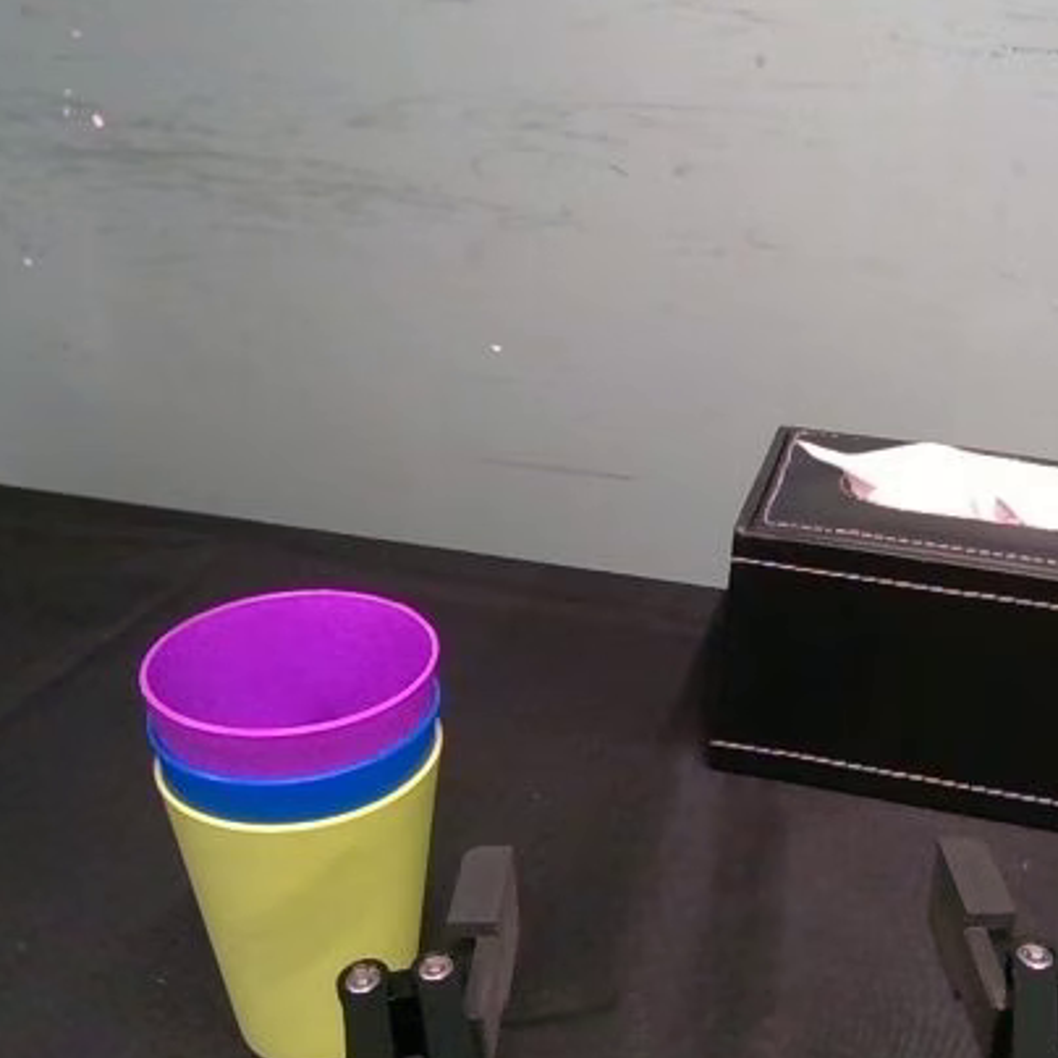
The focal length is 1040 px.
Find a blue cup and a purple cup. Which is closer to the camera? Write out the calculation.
Blue cup: at (273, 802), depth ≈ 20.9 cm
Purple cup: at (297, 684), depth ≈ 26.0 cm
Depths: 20.9 < 26.0
Answer: blue cup
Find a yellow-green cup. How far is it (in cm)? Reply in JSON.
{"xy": [310, 896], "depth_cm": 22.2}
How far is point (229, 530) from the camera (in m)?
0.538
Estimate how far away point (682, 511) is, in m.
0.786
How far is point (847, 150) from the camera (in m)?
0.666
